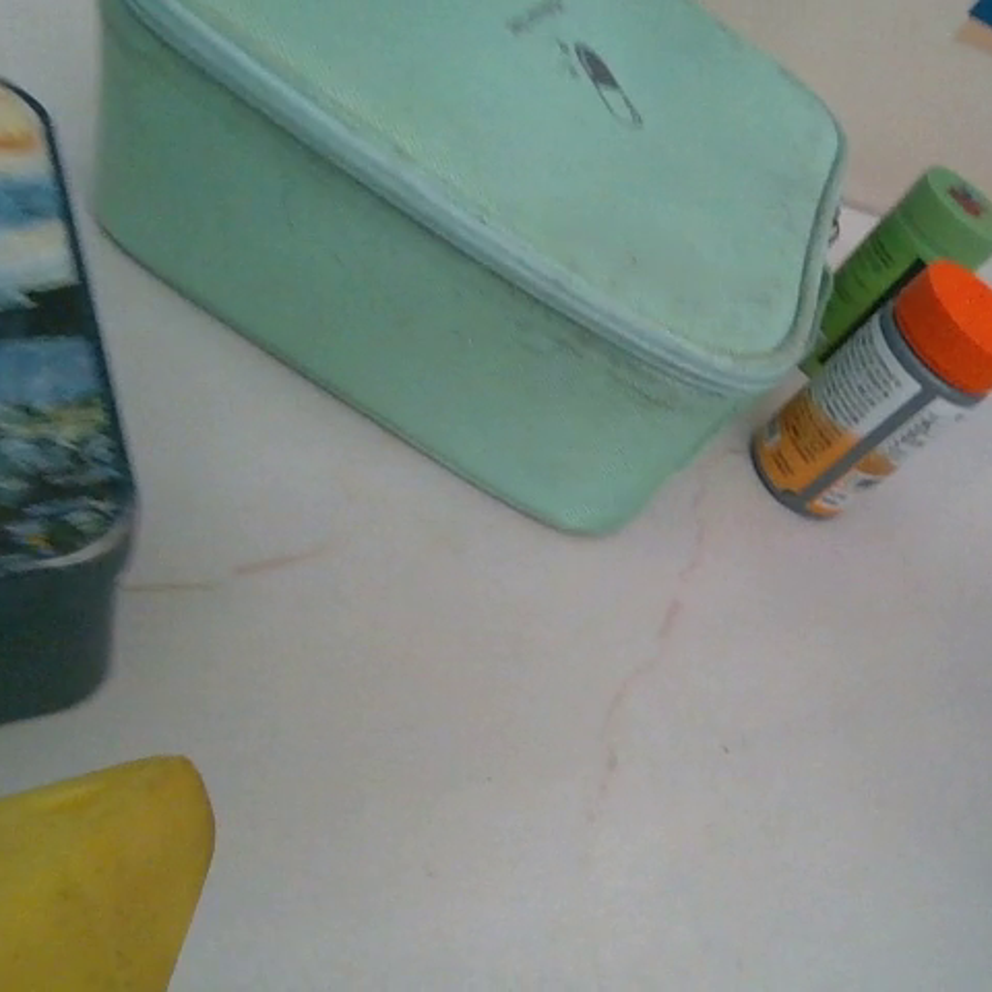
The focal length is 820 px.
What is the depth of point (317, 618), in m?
0.229
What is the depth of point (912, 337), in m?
0.295
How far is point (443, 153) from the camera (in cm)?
22.4
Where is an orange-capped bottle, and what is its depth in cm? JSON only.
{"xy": [941, 346], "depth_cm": 28.9}
